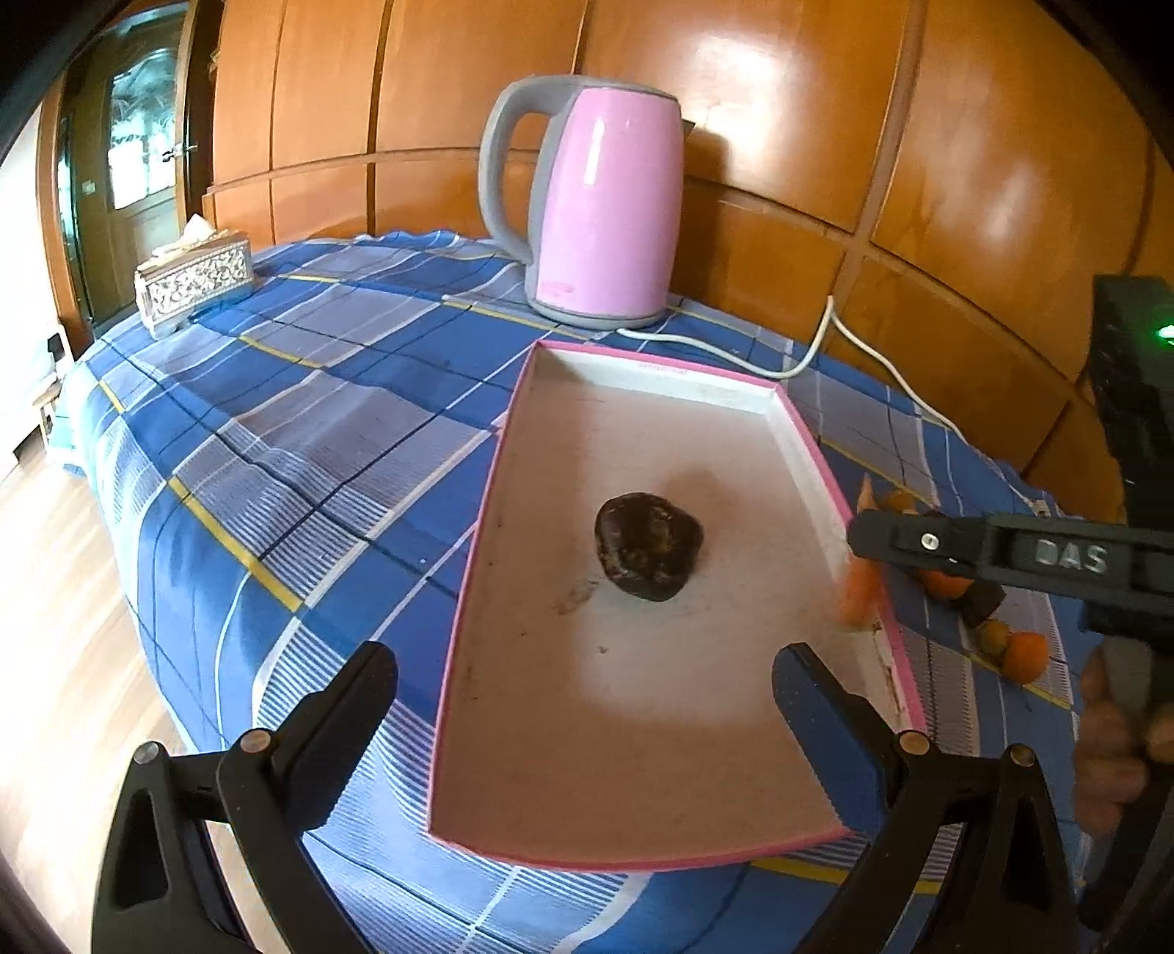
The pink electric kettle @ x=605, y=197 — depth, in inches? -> roughly 12.2 inches
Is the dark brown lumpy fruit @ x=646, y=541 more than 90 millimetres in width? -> no
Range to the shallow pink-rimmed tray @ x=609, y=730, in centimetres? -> roughly 15.2 centimetres
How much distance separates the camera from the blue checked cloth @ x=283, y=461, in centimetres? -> roughly 22.2 centimetres
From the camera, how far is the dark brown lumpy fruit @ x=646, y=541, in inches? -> roughly 7.3 inches
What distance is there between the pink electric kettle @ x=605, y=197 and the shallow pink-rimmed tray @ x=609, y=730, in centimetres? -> roughly 37.8 centimetres
